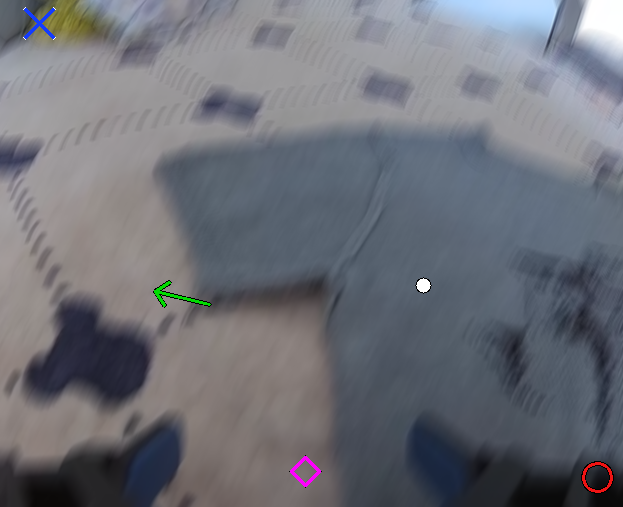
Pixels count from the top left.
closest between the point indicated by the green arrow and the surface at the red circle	surface at the red circle
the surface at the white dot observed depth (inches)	9.7
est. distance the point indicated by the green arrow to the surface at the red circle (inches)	8.3
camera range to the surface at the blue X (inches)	22.7
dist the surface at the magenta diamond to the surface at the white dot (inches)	4.9
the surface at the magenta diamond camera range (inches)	6.5
